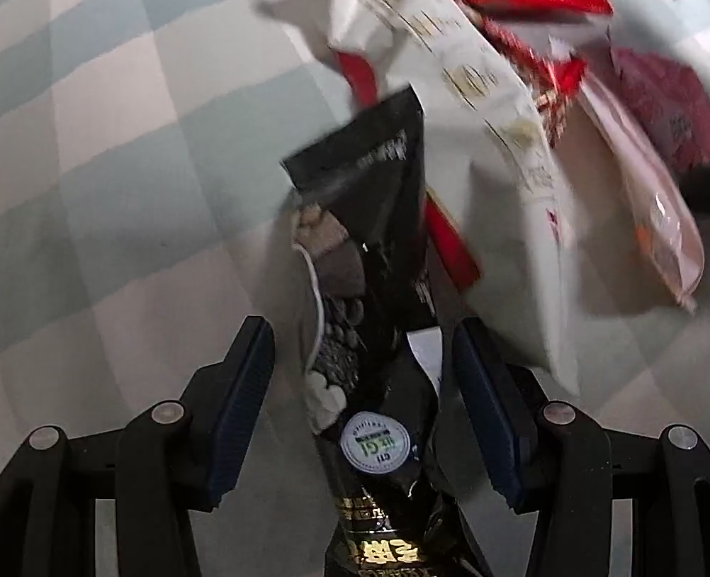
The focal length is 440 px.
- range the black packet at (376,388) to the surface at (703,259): 13 cm.
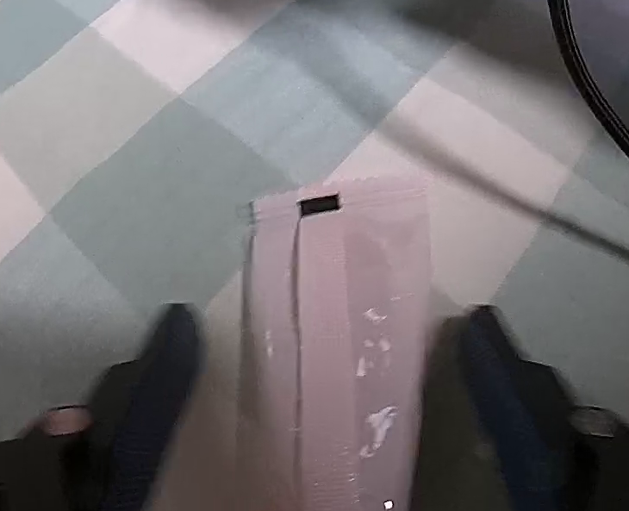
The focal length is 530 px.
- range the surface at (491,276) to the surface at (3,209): 16 cm.
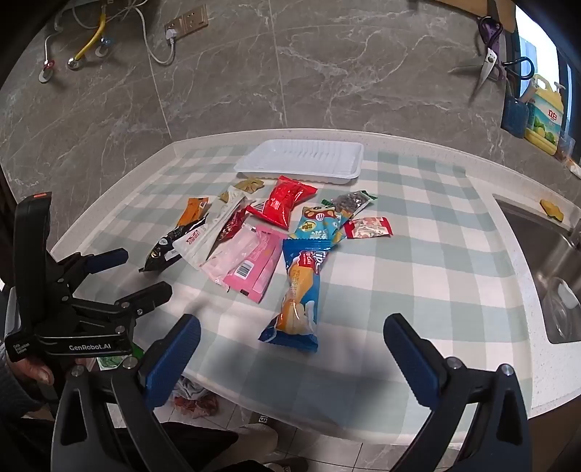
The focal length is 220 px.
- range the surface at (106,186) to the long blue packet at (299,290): 68 cm.
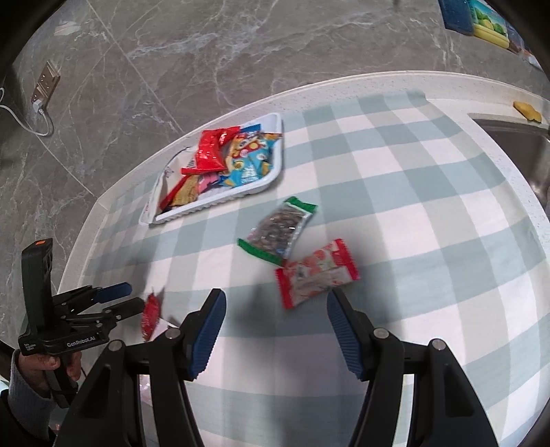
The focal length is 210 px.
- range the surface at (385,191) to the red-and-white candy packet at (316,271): 12 cm.
